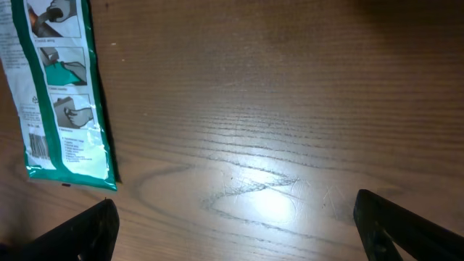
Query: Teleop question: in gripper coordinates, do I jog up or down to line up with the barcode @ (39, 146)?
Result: down
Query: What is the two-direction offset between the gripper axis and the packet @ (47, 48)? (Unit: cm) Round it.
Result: 19 cm left, 5 cm up
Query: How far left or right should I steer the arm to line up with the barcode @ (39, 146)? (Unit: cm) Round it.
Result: 24 cm left
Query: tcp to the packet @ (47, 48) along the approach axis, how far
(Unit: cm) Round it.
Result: 18 cm
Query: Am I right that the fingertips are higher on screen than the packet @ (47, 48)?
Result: no
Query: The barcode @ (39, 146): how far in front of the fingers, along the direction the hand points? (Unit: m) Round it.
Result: 0.18 m
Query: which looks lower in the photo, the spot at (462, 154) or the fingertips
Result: the fingertips
